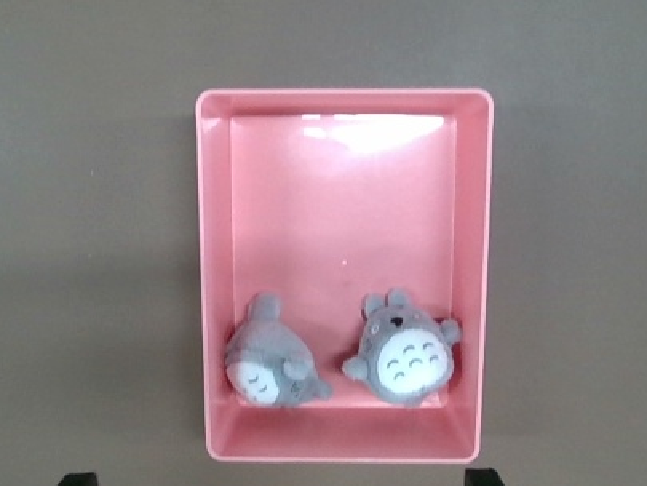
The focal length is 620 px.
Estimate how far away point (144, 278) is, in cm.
62.3
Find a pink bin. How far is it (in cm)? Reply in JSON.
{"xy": [342, 194], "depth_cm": 60.6}
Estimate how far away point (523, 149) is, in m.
0.59
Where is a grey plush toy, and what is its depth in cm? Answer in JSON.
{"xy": [406, 362], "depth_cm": 55.9}
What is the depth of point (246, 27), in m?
0.58
